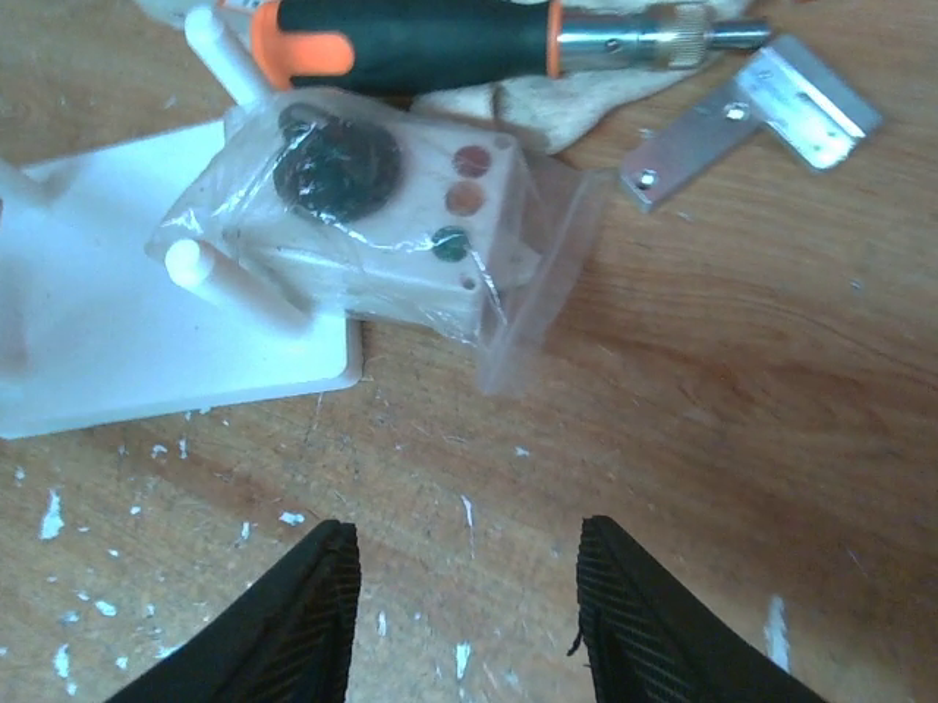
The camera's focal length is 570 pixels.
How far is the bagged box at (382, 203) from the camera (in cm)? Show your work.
Physical size ≈ 6.7 cm
Edges: (349, 313), (410, 113)
Apparent size = sqrt((410 - 349)^2 + (313 - 113)^2) = 209 px
Depth = focal length * physical size / apparent size = 570 * 6.7 / 209 = 18.3 cm
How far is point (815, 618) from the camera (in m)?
0.158
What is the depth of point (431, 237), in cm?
16.8
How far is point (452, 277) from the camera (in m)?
0.166
